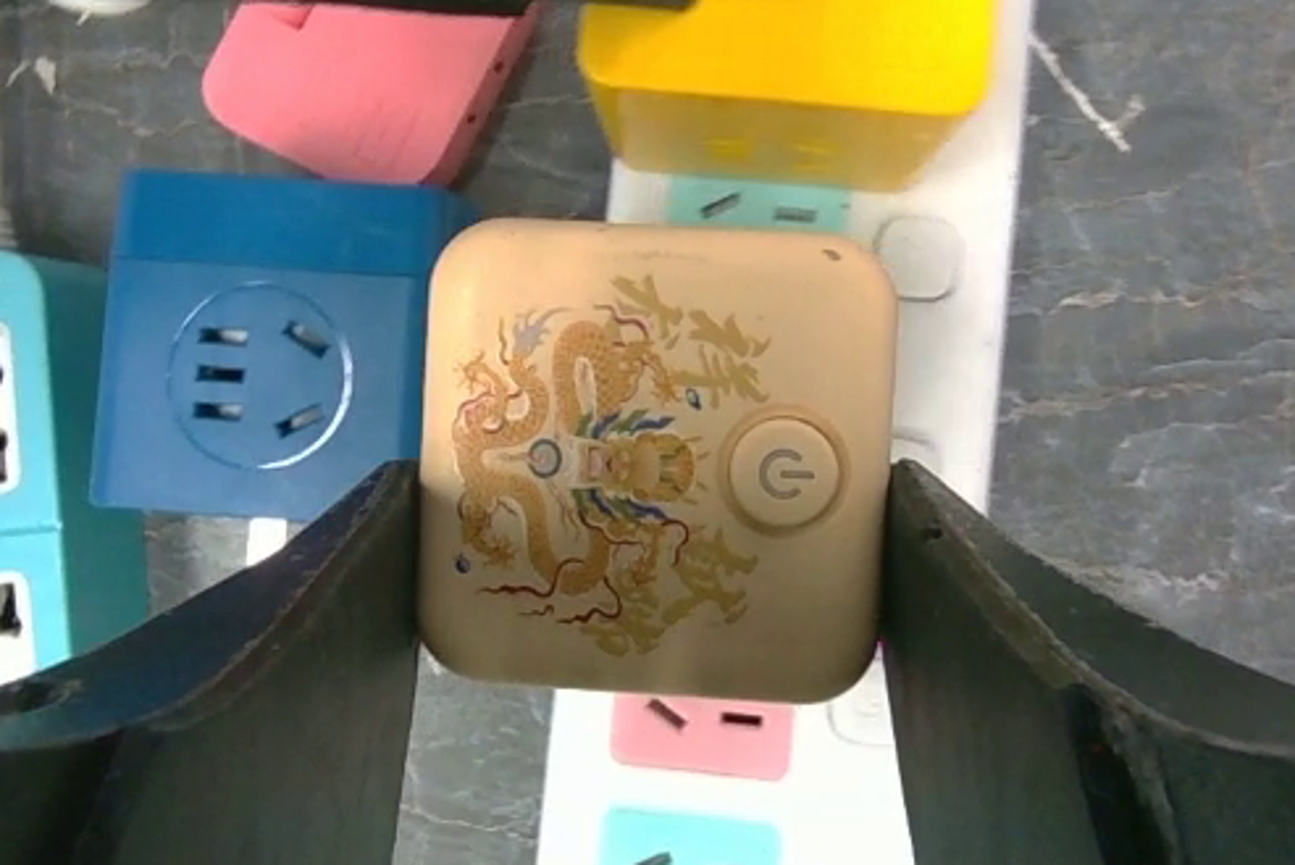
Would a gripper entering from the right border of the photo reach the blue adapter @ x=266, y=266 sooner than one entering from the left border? no
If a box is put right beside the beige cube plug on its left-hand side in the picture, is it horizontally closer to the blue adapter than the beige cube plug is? yes
